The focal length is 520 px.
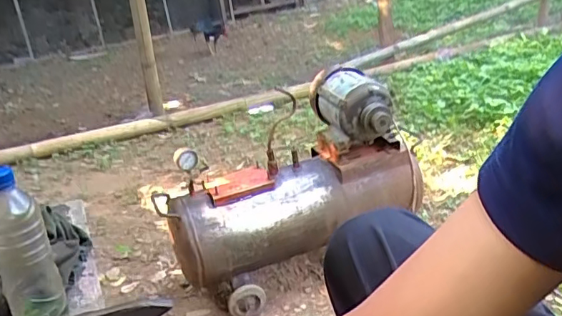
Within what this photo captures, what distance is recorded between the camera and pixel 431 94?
2317 millimetres

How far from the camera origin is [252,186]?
50.93 inches

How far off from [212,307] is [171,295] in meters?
0.164

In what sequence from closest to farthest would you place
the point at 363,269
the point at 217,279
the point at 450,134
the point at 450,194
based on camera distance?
the point at 363,269, the point at 217,279, the point at 450,194, the point at 450,134

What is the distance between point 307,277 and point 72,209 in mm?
674

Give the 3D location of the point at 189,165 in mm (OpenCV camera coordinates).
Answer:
(-214, 17, 1200)

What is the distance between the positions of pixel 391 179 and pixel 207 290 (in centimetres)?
57.4

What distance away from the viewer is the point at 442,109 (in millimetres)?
2153

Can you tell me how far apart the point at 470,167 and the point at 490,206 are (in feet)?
5.415

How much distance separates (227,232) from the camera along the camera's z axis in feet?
4.079

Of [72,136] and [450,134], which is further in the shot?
[72,136]

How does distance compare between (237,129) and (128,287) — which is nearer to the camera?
(128,287)

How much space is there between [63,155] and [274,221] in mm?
1405

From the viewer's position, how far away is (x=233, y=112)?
2.693m

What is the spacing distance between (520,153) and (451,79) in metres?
2.255

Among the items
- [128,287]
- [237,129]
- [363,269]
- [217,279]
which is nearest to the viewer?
[363,269]

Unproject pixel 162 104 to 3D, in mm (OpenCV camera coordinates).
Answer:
(-620, -283, 2701)

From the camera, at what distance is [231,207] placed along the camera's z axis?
1263mm

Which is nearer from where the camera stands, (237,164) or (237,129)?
(237,164)

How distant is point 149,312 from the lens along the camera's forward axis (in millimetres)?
674

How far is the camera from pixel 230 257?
4.086 feet

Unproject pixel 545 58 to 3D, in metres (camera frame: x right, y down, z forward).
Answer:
(1.343, -0.502, 2.615)

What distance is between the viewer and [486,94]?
2.108m
